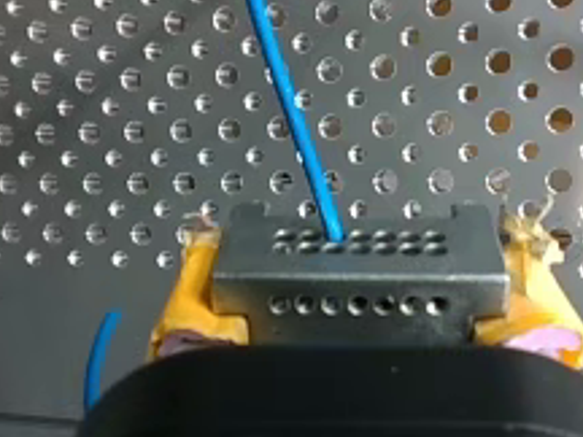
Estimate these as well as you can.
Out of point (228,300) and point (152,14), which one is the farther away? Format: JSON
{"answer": "point (152,14)"}
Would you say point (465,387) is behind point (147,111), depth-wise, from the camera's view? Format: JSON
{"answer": false}
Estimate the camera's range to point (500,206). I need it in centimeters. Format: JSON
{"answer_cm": 28.7}
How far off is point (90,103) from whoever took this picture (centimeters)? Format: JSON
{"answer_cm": 33.6}
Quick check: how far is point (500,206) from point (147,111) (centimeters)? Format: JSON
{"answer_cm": 14.4}
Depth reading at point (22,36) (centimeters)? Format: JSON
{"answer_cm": 34.4}
